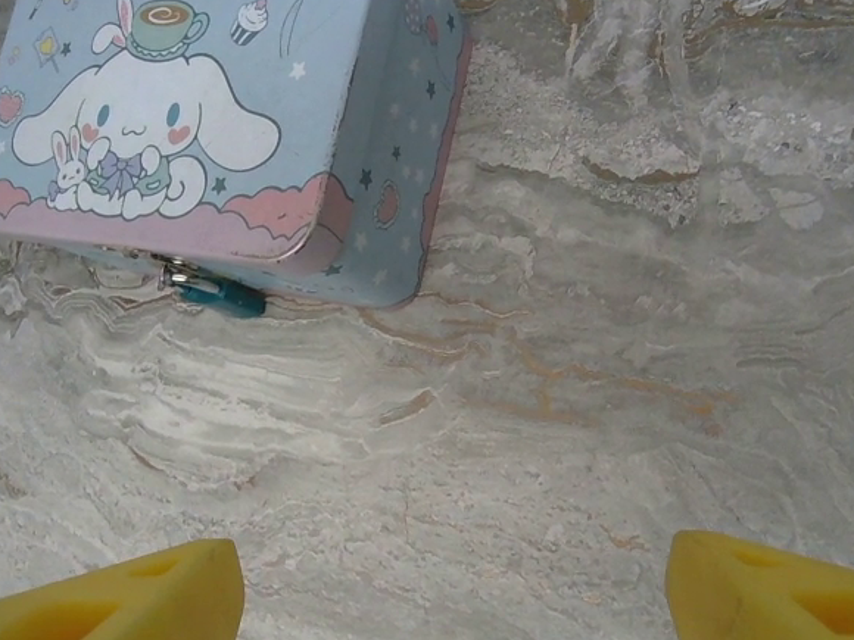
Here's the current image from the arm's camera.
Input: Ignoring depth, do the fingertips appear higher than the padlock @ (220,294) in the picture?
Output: no
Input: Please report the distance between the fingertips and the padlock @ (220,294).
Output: 17.6 cm
